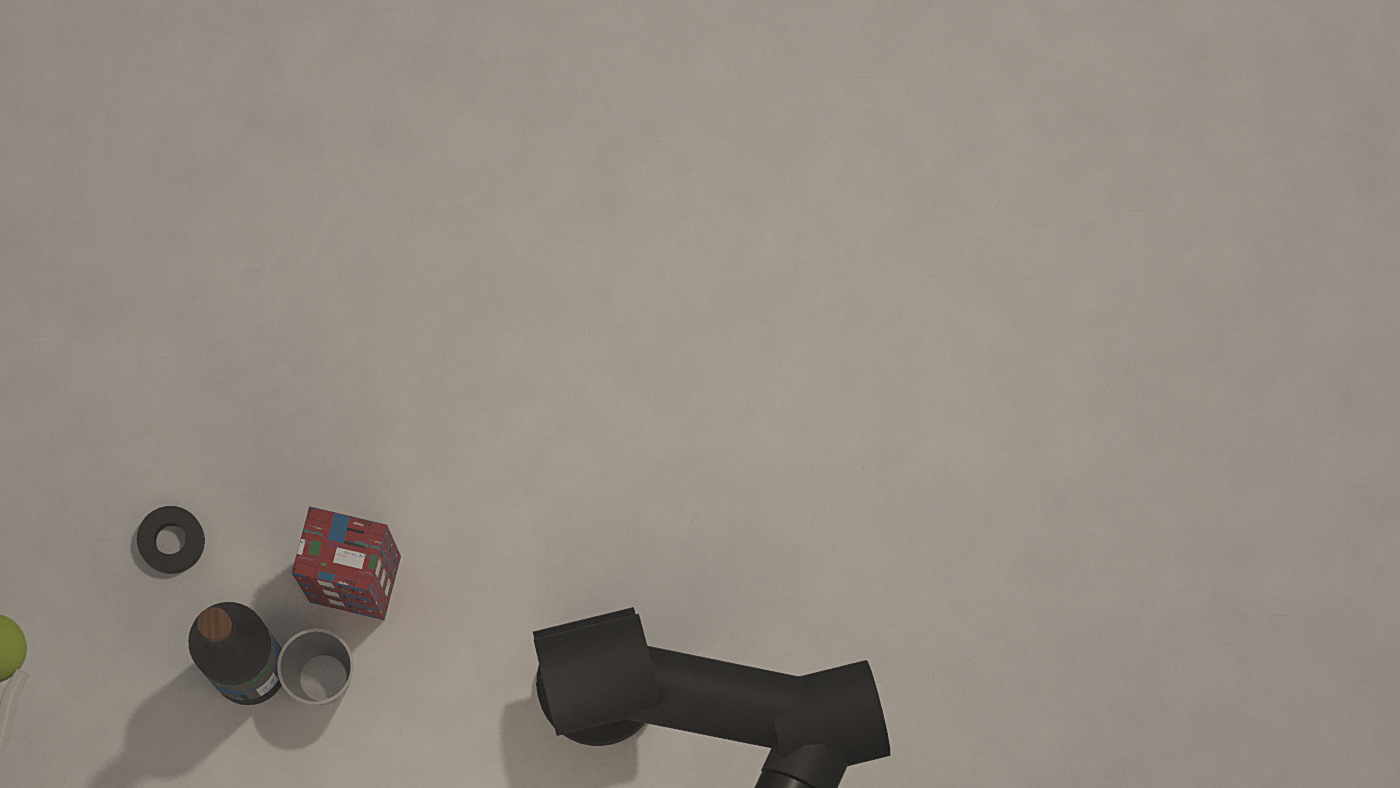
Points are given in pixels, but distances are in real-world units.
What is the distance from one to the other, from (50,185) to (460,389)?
0.48 metres

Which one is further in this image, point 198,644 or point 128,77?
point 128,77

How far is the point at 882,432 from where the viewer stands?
4.16m

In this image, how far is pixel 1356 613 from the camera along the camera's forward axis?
4122 mm

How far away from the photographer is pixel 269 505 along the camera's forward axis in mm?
4146

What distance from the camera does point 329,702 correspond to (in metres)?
4.04

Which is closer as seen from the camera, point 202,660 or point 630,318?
point 202,660

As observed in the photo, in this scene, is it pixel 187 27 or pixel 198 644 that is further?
pixel 187 27

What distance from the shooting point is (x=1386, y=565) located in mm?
4132

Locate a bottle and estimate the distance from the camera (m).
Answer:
(236,652), 3.889 m

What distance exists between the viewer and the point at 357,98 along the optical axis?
4.23 metres

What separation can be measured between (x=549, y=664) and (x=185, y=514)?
0.54m

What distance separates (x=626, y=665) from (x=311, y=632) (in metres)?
0.42

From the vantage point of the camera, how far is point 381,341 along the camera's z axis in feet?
13.71

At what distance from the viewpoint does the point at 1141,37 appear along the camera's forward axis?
4.25m

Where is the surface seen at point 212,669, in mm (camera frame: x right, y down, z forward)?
(-466, 263, 3911)

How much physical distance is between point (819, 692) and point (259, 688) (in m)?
0.58

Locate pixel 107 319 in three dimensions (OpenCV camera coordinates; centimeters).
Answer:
(-60.6, -7.6, 418.6)
